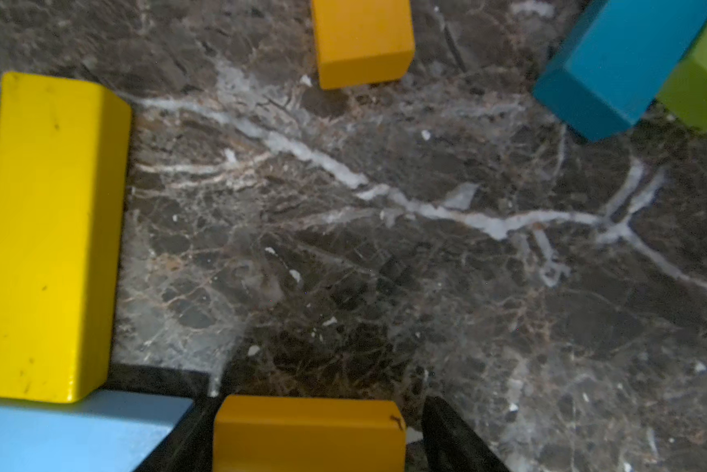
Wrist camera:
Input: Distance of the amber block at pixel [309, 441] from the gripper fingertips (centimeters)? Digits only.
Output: 1.5
